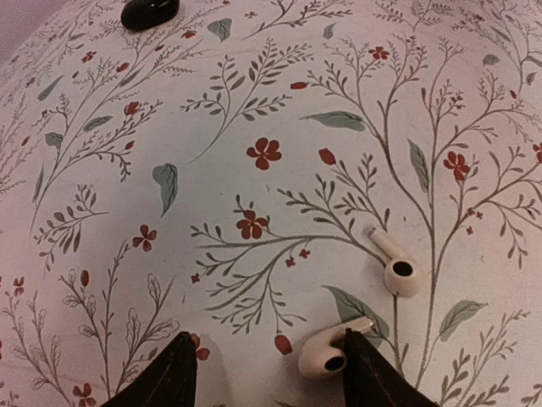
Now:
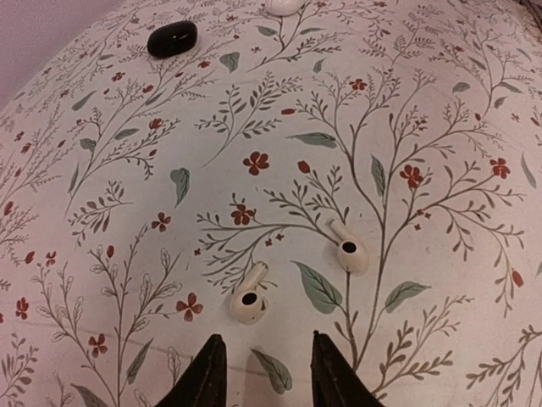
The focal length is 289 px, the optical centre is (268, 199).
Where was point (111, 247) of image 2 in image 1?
[85, 272]
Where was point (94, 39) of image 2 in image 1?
[64, 19]
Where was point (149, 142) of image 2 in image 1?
[125, 131]
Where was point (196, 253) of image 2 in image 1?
[195, 279]
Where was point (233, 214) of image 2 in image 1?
[239, 225]
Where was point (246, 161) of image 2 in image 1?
[250, 151]
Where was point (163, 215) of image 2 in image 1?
[147, 229]
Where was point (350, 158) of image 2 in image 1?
[383, 144]
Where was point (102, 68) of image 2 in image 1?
[72, 49]
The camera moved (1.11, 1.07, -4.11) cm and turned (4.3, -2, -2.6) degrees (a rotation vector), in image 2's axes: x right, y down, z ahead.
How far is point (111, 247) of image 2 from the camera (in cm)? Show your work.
In image 1: (85, 272)
Lens distortion: too large to triangulate
Depth by eye ≈ 15.9 cm
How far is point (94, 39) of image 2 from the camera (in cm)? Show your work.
In image 1: (64, 19)
Lens distortion: too large to triangulate
Depth by eye ≈ 33.2 cm
